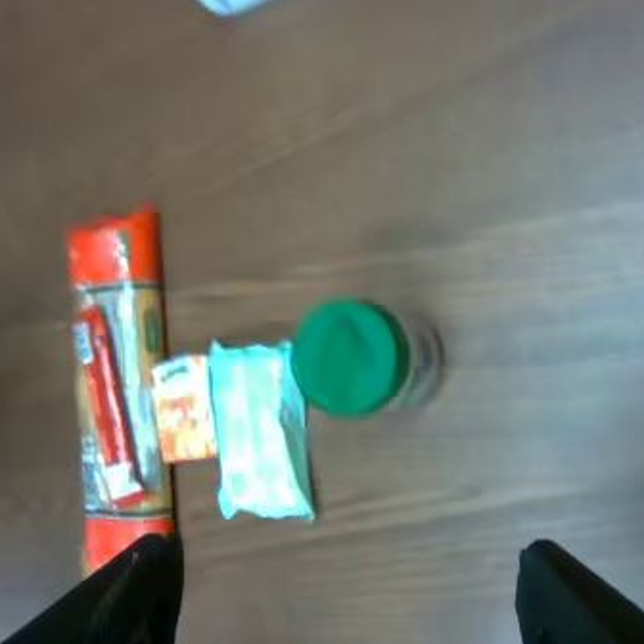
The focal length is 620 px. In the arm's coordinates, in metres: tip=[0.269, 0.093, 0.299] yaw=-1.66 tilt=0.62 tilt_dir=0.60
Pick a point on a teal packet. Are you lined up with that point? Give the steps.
Teal packet: at (257, 397)
Where the gripper would land if it went straight down: (564, 416)
Error right in the picture ~ -0.203 m
Error up in the picture ~ 0.007 m
Picture right, in the arm's axes = (cos(yaw), sin(yaw)) = (cos(-1.66), sin(-1.66)) = (-0.089, -0.996)
Picture up, in the arm's axes = (-sin(yaw), cos(yaw)) = (0.996, -0.089)
Move = error right * picture right + error up * picture up = -0.203 * (-0.089, -0.996) + 0.007 * (0.996, -0.089) = (0.025, 0.202) m
Target = tip + move = (0.269, 0.093) + (0.025, 0.202) = (0.294, 0.295) m
Distance to move = sqrt(0.025**2 + 0.202**2) = 0.204 m
Lined up (within 0.02 m)? 0.204 >= 0.02, so no
